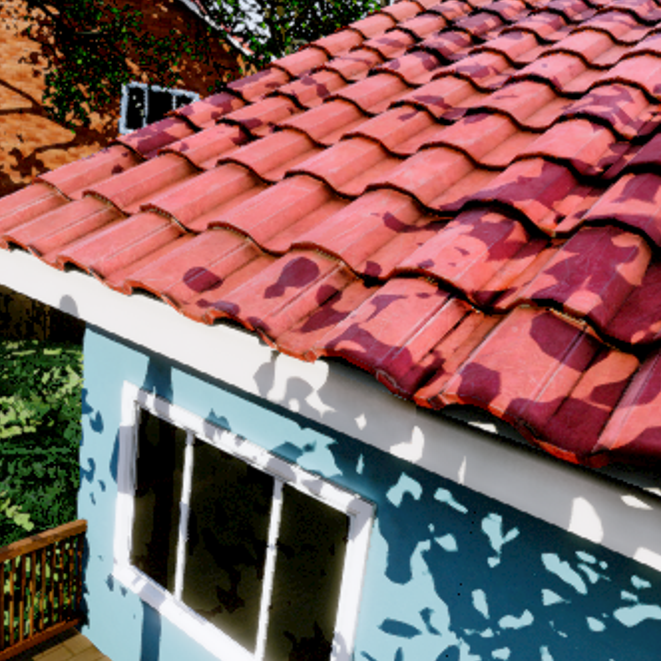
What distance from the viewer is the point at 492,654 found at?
2670 mm

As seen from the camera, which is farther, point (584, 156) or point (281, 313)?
point (584, 156)

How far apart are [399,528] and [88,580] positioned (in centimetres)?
293

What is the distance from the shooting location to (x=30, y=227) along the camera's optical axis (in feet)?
11.5

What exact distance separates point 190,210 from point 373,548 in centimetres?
192

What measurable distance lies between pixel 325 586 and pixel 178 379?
1.47 m

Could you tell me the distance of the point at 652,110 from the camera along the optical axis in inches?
129

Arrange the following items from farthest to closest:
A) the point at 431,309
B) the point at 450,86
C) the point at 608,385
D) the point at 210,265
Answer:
the point at 450,86 > the point at 210,265 > the point at 431,309 > the point at 608,385

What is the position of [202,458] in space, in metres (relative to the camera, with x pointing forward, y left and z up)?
(3.87, 0.73, -0.75)

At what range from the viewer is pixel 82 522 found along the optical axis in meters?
4.73

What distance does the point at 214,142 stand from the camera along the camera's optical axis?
4.07 meters

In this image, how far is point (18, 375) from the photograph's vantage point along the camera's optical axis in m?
11.9

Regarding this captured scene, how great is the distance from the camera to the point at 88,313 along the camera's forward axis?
3247mm

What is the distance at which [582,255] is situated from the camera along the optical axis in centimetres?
222

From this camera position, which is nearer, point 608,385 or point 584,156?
point 608,385

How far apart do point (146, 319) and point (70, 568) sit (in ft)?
8.88

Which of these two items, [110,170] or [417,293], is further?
[110,170]

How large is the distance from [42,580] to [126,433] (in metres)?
1.29

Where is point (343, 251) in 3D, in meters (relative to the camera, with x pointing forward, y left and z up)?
(2.65, -0.07, 0.33)

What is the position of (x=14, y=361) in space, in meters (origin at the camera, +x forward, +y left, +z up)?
(12.57, 5.74, -0.56)

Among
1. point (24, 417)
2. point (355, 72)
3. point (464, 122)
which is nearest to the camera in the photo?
point (464, 122)

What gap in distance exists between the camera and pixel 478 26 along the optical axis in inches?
195

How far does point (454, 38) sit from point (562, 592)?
403 centimetres
